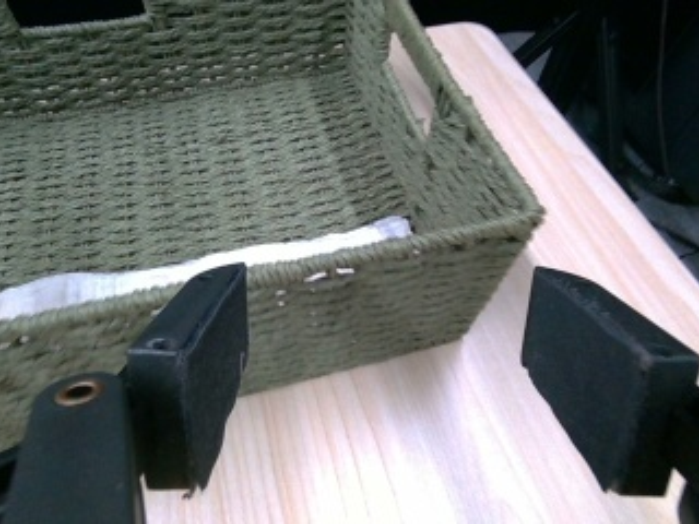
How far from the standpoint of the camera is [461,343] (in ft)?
0.91

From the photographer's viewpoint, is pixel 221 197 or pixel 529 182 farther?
pixel 529 182

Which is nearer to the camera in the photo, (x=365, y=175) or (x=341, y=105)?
(x=365, y=175)

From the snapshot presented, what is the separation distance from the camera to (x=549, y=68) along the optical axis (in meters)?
1.30

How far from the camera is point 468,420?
0.25 m

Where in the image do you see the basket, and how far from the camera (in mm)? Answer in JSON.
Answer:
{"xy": [208, 184], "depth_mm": 334}

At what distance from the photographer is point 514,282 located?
11.95 inches

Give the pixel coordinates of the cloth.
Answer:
(77,291)

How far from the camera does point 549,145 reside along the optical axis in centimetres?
37.6

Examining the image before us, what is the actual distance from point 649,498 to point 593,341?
0.717ft

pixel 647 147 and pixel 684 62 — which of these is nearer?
pixel 684 62

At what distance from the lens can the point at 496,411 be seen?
0.26m

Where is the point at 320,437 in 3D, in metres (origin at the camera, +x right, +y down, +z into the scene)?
(-0.015, 0.091, 0.246)

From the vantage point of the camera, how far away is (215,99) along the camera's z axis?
383 millimetres

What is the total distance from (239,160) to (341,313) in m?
0.19

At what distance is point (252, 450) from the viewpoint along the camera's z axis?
24.1 cm

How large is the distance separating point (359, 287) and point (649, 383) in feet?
0.41

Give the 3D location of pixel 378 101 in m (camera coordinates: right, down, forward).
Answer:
(0.021, -0.114, 0.336)

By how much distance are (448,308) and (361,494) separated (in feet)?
0.33
